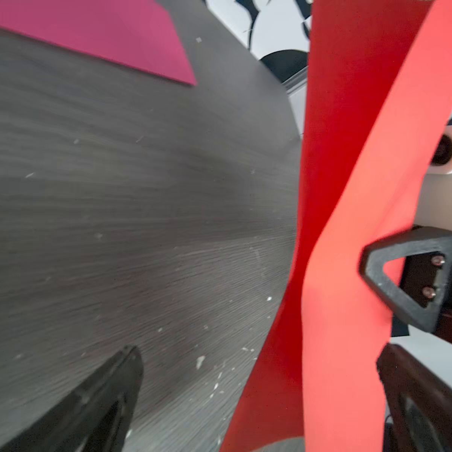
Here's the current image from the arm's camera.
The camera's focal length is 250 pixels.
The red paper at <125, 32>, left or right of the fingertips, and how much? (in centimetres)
left 13.7
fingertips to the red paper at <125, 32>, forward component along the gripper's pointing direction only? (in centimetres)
25.7
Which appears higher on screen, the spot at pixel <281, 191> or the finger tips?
the spot at pixel <281, 191>
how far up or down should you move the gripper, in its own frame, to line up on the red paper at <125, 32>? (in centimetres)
up 13.2
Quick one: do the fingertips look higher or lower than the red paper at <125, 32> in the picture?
lower
